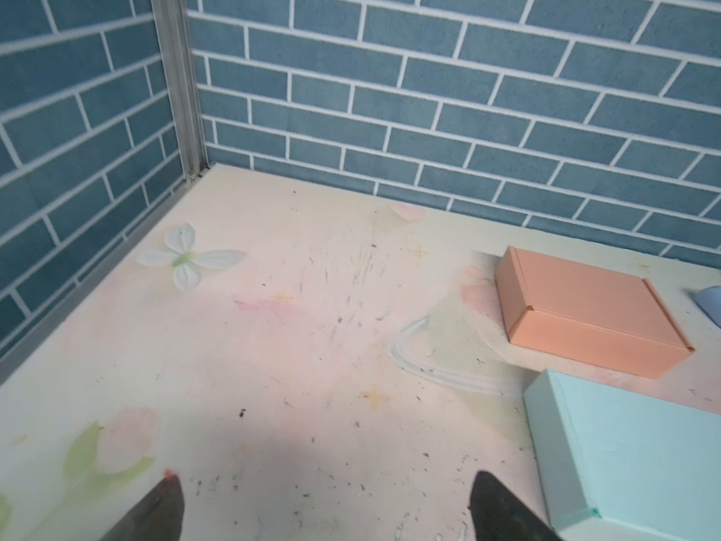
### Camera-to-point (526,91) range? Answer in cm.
48.0

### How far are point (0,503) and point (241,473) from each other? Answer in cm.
15.0

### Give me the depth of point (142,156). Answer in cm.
44.6

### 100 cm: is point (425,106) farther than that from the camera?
No

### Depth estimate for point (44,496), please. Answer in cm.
18.0

